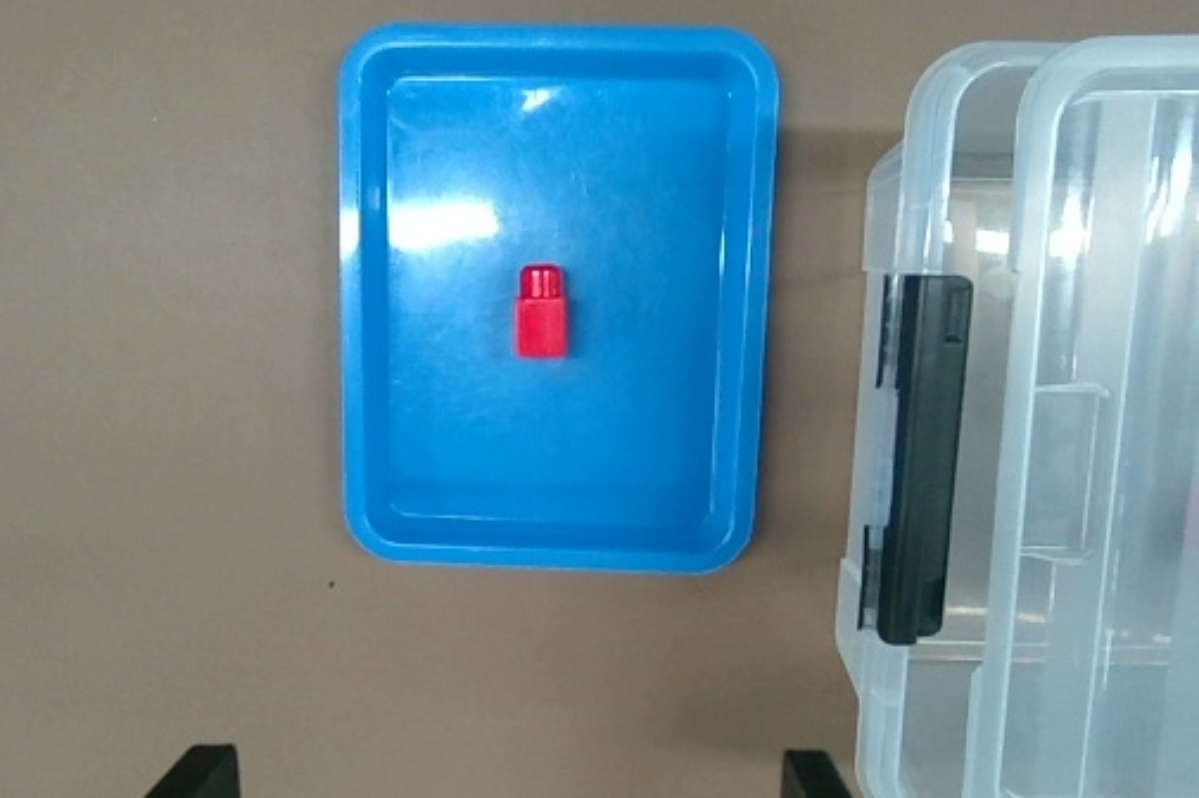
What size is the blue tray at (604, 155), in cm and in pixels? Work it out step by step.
Physical size ≈ 33.2 cm
Edges: (553, 565), (559, 28)
Size in the image = √((559 - 553)² + (565 - 28)²) = 537 px
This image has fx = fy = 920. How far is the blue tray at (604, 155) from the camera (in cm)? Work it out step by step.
Depth = focal length · physical size / size in the image = 920 · 33.2 / 537 = 56.9 cm
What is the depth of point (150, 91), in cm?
58.4
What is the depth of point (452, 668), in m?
0.646
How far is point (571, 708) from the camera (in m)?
0.648
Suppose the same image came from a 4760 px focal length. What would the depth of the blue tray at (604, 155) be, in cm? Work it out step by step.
Depth = focal length · physical size / size in the image = 4760 · 33.2 / 537 = 294.3 cm
